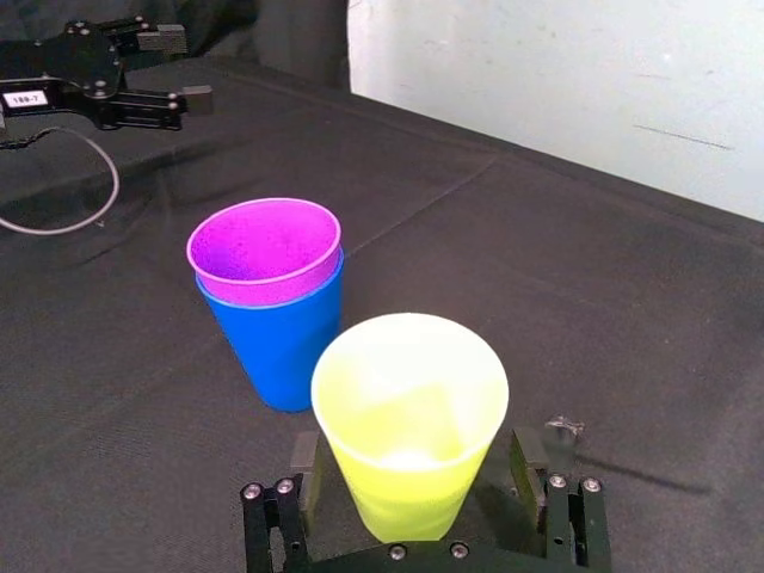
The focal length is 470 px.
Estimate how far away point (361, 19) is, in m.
0.905
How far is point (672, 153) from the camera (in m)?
0.627
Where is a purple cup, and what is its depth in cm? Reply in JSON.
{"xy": [264, 251], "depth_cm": 23.1}
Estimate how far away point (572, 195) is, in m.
0.406
